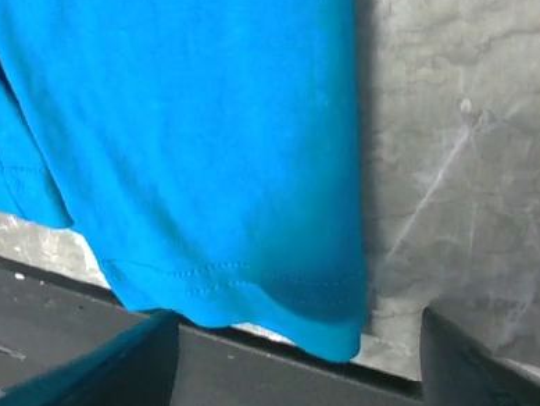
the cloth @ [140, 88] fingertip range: 72 millimetres.
